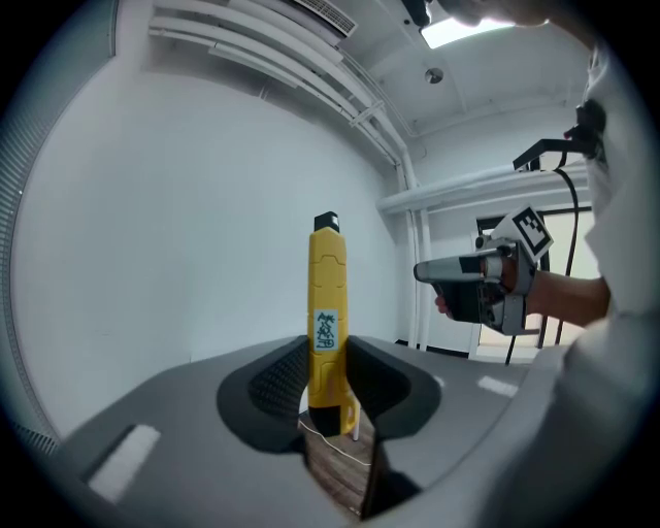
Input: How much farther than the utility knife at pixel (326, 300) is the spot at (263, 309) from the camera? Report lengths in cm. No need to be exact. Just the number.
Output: 70
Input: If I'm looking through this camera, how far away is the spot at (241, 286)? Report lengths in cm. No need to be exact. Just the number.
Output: 73
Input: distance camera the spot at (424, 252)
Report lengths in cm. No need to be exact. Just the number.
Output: 149
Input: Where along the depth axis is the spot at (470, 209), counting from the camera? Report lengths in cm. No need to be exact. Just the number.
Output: 124
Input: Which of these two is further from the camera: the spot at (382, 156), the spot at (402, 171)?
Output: spot at (382, 156)
